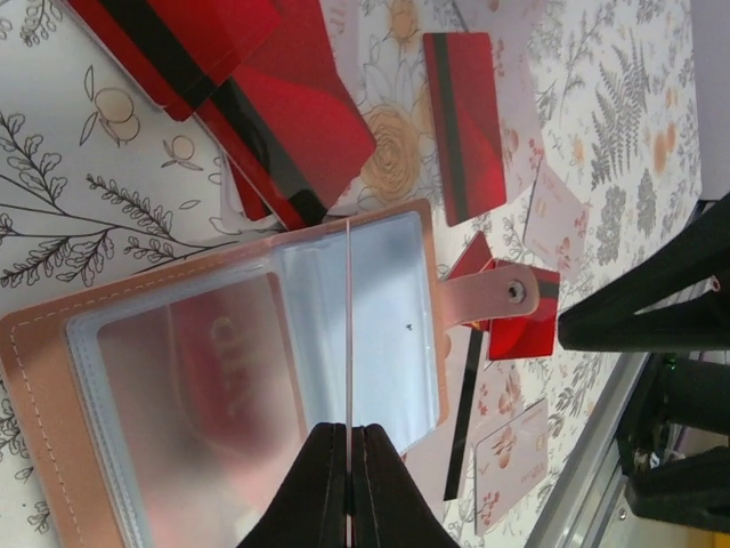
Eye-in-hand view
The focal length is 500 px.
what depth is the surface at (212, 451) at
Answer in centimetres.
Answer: 13.8 centimetres
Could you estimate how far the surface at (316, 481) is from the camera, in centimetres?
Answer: 6.8 centimetres
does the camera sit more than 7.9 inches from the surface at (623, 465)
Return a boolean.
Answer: true
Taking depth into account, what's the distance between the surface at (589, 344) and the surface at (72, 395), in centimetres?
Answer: 15.7 centimetres
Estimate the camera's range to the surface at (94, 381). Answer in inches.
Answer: 4.5 inches
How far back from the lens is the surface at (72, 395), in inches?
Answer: 4.4 inches
